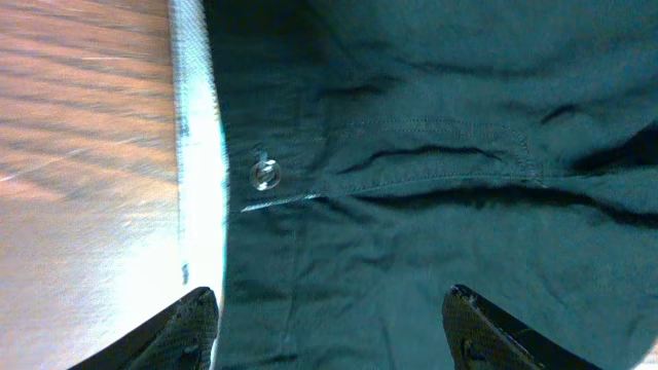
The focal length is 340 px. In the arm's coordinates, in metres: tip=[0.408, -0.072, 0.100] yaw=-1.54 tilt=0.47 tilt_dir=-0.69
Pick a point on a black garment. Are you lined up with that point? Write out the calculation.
Black garment: at (448, 117)
Spot straight below the gripper: (272, 225)
Offset right in the picture ≈ 0.113 m
Offset up in the picture ≈ 0.066 m
Picture right, in the arm's axes = (cos(yaw), sin(yaw)) = (cos(-1.54), sin(-1.54)) = (0.031, -1.000)
Picture up, in the arm's axes = (-sin(yaw), cos(yaw)) = (1.000, 0.031)
Move = offset right * picture right + offset up * picture up = 0.113 * (0.031, -1.000) + 0.066 * (1.000, 0.031) = (0.070, -0.111) m
New position = tip + move = (0.408, -0.072) + (0.070, -0.111) = (0.478, -0.183) m
Distance to move = sqrt(0.070^2 + (-0.111)^2) = 0.131 m
Lined up (within 0.02 m)? 0.131 >= 0.02, so no
